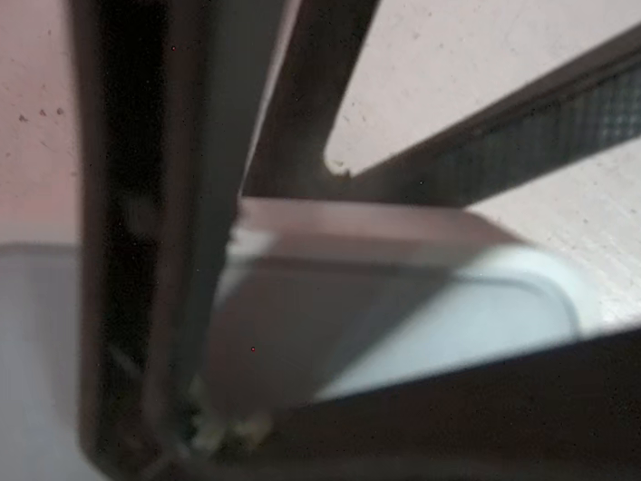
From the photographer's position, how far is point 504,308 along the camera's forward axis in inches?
2.57

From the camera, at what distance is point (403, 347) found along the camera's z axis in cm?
6.5

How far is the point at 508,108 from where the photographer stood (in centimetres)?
9.4

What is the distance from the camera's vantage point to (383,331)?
6.5 cm

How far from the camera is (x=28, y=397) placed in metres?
0.062

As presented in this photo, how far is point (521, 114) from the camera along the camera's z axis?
9.2 centimetres

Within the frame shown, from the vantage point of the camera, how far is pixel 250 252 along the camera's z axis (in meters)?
0.062

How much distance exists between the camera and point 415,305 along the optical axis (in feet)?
0.212

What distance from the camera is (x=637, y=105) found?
89 millimetres
